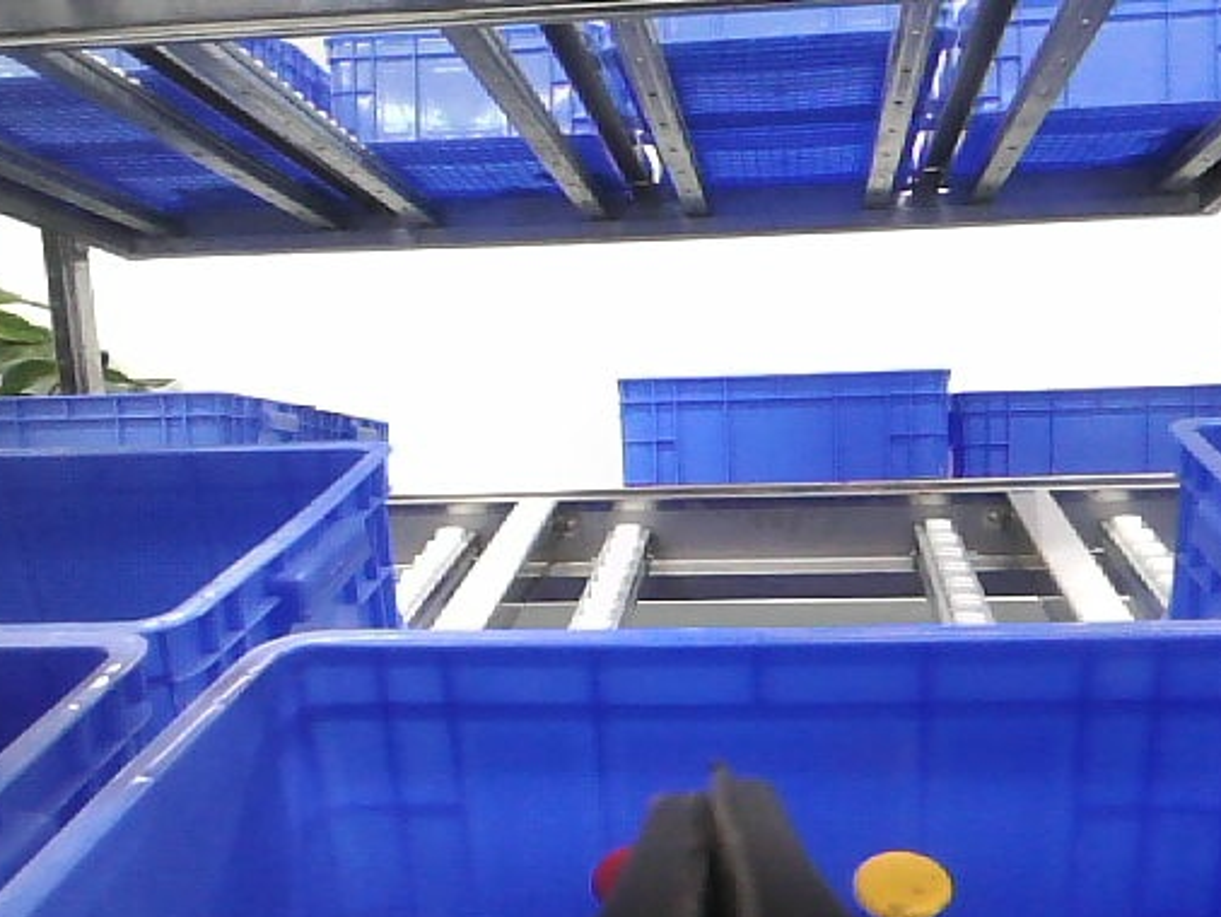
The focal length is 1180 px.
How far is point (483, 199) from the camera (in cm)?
210.2
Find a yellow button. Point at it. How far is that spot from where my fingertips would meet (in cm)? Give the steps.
Where the fingertips would meet: at (720, 877), depth ~ 11.7 cm
Yellow button: at (903, 891), depth ~ 46.7 cm
Ahead = object depth - fingertip depth = 46.7 - 11.7 = 35.0 cm
Right of the fingertips ~ 8.1 cm
Down from the fingertips ~ 10.1 cm
Distance = sqrt(ahead**2 + right**2 + down**2) = sqrt(35.0**2 + 8.1**2 + 10.1**2) = 37.3 cm
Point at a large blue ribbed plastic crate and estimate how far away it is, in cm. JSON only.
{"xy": [319, 898], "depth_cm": 53.5}
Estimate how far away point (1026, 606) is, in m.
1.055
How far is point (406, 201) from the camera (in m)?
2.001
